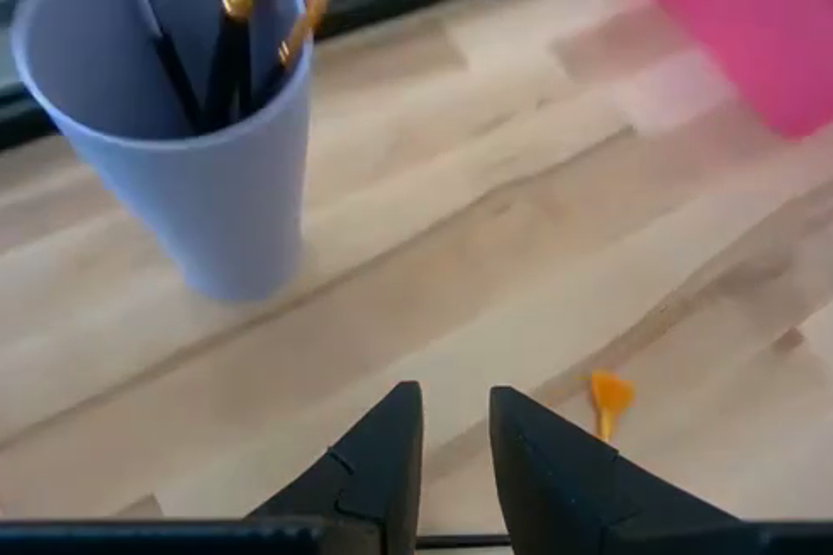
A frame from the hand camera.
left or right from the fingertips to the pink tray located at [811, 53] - Right
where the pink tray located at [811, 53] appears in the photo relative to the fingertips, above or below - Above
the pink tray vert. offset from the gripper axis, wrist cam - Up: 94 mm
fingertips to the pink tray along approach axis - 314 mm
